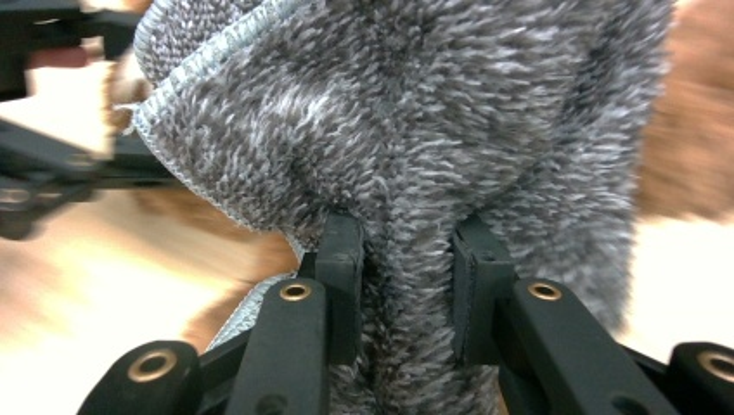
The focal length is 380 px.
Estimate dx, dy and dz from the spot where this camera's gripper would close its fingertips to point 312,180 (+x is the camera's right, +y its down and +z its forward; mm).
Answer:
(-23, -13, -17)

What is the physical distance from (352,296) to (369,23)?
0.196ft

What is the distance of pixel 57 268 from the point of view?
0.699 feet

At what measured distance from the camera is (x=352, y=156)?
90 millimetres

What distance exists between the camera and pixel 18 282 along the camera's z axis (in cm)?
21.0

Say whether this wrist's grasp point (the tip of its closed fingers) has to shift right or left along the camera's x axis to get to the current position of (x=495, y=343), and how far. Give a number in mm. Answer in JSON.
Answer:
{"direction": "right", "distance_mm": 18}

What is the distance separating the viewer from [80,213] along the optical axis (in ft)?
0.75

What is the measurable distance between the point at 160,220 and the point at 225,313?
0.244 ft

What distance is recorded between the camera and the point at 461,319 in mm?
83

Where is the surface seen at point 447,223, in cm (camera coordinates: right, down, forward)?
(1.9, 0.4, 8.8)

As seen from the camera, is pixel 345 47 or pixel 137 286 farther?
pixel 137 286

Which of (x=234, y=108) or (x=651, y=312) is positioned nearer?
(x=234, y=108)

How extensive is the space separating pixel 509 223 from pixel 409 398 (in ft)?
0.16

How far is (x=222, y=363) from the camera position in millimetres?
67

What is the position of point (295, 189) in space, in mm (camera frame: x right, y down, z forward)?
(-19, -5, 99)

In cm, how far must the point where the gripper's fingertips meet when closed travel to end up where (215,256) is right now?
14.1

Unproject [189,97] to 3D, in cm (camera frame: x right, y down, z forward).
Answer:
(-4.1, -2.5, 8.6)

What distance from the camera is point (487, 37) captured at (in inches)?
2.96

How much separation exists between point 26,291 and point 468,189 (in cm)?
24.9

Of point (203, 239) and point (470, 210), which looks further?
point (203, 239)

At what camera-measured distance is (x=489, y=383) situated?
0.09 m

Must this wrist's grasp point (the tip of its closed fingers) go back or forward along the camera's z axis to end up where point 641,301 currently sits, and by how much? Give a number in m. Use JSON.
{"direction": "forward", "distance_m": 0.084}

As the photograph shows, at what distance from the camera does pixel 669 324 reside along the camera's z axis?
7.55 inches

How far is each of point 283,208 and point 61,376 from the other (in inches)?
6.95

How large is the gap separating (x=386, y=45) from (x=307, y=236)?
5.7 cm
